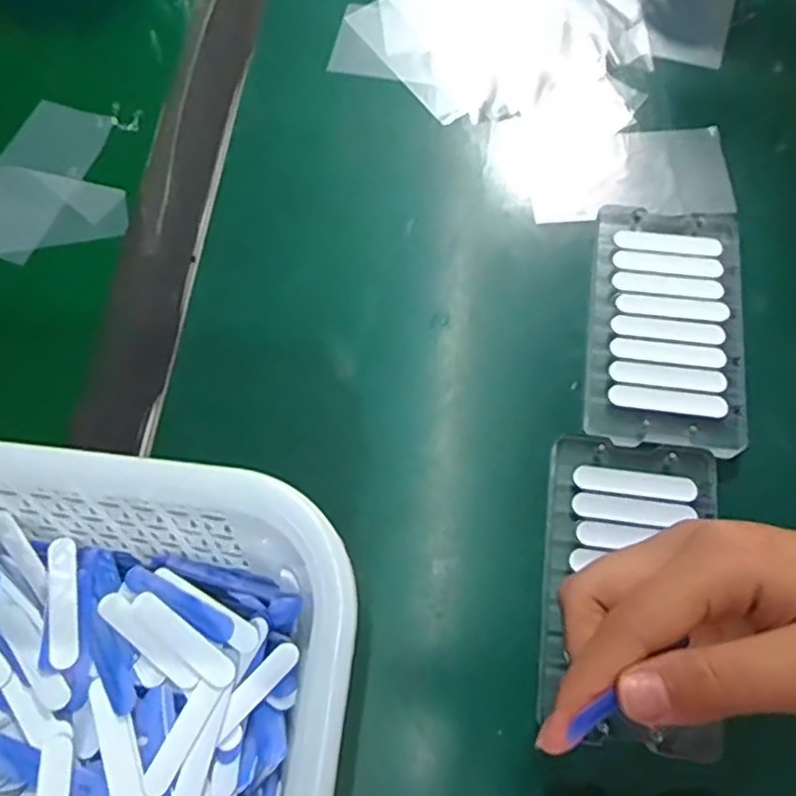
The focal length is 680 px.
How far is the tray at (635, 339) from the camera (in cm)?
32.1
